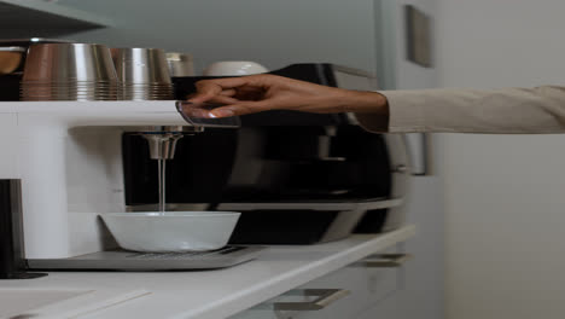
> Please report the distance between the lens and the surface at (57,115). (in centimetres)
148cm
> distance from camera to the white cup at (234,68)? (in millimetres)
1757mm
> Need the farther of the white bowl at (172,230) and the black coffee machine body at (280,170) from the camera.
The black coffee machine body
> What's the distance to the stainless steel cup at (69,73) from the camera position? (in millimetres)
1495mm
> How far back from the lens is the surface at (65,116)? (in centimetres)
148cm
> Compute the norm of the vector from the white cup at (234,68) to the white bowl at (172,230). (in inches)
13in
